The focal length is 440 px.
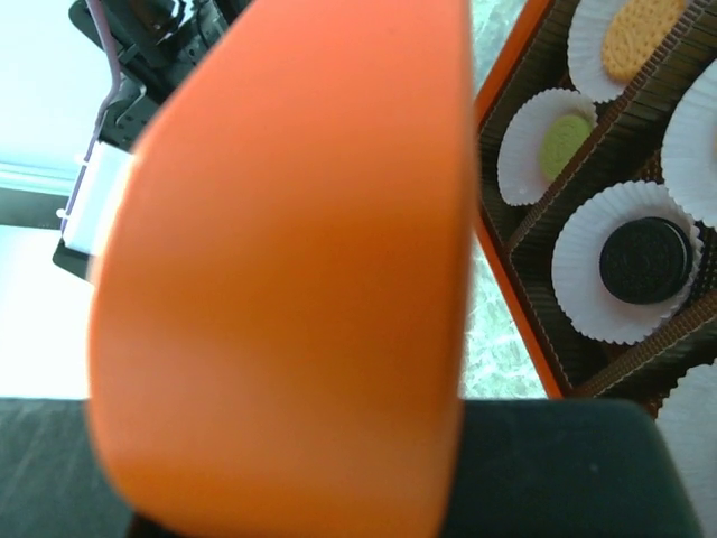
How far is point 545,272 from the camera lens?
29.5 centimetres

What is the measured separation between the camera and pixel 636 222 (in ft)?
0.79

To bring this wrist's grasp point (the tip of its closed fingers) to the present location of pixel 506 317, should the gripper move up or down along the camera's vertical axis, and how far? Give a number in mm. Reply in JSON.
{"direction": "down", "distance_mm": 23}

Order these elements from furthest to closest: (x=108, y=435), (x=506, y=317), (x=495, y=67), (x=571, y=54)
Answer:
(x=506, y=317) → (x=495, y=67) → (x=571, y=54) → (x=108, y=435)

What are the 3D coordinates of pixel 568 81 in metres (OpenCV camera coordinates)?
(0.137, -0.126, 0.298)

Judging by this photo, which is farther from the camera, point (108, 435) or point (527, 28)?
point (527, 28)

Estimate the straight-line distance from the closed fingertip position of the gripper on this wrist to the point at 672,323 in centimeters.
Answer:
15.9

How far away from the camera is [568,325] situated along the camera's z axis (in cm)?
27.0

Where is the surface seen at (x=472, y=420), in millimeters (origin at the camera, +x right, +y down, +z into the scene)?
(8, 11, 32)

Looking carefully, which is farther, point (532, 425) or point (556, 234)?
point (556, 234)

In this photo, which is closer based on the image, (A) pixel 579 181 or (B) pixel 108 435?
(B) pixel 108 435

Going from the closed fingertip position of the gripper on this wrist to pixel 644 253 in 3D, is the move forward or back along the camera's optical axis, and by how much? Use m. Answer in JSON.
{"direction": "forward", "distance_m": 0.085}

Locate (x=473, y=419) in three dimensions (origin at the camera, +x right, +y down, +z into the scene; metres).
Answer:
(0.008, 0.011, 0.032)

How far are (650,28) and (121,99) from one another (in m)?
0.42

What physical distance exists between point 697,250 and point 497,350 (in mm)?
176

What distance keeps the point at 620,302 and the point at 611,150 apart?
86 millimetres

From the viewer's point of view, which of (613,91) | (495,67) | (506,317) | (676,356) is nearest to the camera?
(676,356)

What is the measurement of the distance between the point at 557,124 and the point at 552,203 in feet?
0.22

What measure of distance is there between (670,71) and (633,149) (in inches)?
1.64

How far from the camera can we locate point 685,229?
0.22 metres

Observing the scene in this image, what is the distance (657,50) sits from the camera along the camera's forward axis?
211 mm

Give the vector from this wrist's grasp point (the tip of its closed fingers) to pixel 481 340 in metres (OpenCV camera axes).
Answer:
(0.105, 0.045, 0.234)

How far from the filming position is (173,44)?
0.38 meters

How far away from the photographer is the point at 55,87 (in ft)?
2.86

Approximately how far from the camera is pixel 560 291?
0.904 feet

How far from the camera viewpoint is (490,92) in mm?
326

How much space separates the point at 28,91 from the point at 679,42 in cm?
109.7
